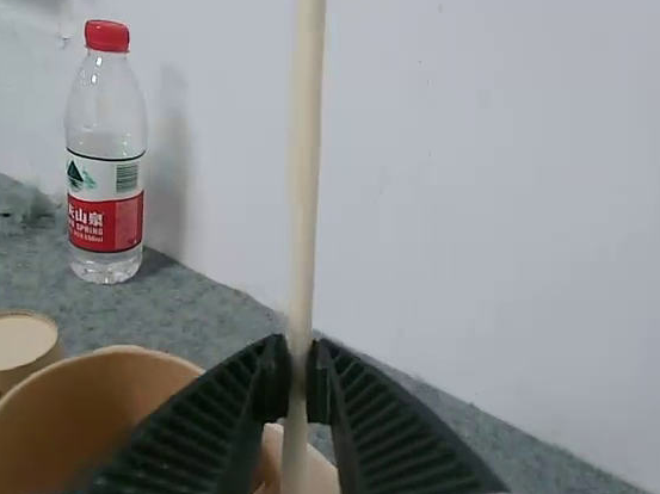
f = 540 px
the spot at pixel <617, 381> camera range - 39.6 centimetres
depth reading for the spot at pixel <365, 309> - 47.4 centimetres
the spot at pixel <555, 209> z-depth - 37.6 centimetres
